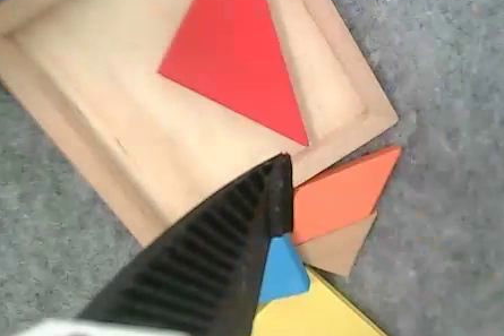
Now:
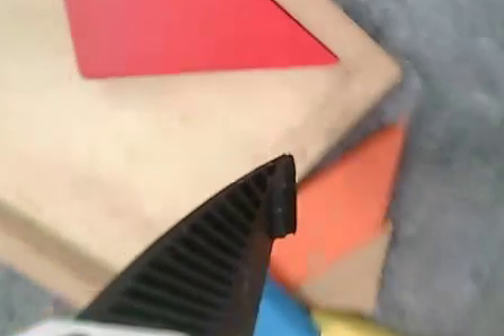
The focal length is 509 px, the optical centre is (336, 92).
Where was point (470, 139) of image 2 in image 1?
[436, 166]
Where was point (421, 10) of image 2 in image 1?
[426, 74]
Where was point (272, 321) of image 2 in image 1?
[280, 266]
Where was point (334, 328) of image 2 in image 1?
[317, 282]
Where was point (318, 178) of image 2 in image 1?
[335, 169]
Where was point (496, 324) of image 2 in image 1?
[424, 306]
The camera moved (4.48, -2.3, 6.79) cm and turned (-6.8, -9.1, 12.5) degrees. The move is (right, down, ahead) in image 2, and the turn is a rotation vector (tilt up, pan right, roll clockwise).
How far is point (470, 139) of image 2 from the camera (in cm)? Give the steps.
Same point in image 1: (436, 166)
Lens distortion: small
Corrected for the turn = (436, 166) rotated by (6.8, 9.1, -12.5) degrees = (530, 74)
Disparity in y = 74 - 139 = -65 px
Pixels from centre = 74 - 92 = -18 px
Depth = (focal length * move down - pixels from centre * move ahead) / disparity = (509 * (-2.3) - (-18) * 6.79) / (-65) = (-1170.7 - (-122.22)) / (-65) = -1048.48 / (-65) = 16.1 cm
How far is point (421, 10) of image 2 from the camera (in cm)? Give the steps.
Same point in image 1: (426, 74)
Lens distortion: small
Corrected for the turn = (426, 74) rotated by (6.8, 9.1, -12.5) degrees = (501, -18)
Disparity in x = 501 - 421 = 80 px
Pixels from centre = 501 - 336 = 165 px
Depth = (focal length * move right - pixels from centre * move ahead) / disparity = (509 * 4.48 - 165 * 6.79) / 80 = (2280.32 - 1120.35) / 80 = 1159.97 / 80 = 14.5 cm
